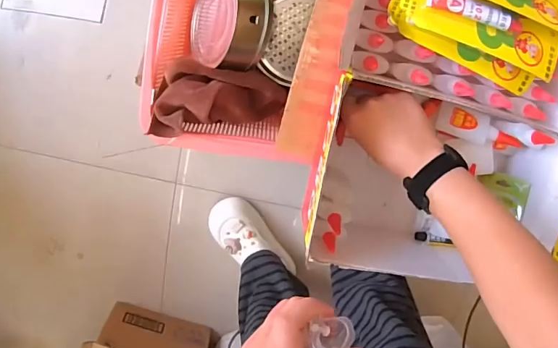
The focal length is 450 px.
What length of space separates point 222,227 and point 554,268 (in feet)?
2.54

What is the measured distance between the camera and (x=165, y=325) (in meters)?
1.07

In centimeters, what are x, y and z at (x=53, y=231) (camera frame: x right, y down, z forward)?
(-59.4, 14.0, 105.3)

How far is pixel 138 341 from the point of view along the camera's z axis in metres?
0.98

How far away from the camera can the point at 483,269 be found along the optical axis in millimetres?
313

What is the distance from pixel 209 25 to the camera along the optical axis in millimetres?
652

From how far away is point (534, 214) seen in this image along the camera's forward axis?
0.44 meters

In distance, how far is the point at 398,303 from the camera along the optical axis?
2.320 feet

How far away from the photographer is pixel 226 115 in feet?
2.00

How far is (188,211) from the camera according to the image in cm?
102.3

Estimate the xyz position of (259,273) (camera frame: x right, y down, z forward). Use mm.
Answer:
(-43, 212, 939)

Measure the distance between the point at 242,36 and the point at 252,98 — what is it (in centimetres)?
10.5

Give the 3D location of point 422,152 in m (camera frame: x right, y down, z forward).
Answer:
(0.130, -0.021, 0.391)

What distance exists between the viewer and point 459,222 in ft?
1.13

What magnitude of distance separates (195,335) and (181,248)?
219 millimetres

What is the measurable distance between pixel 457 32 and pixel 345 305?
570 mm
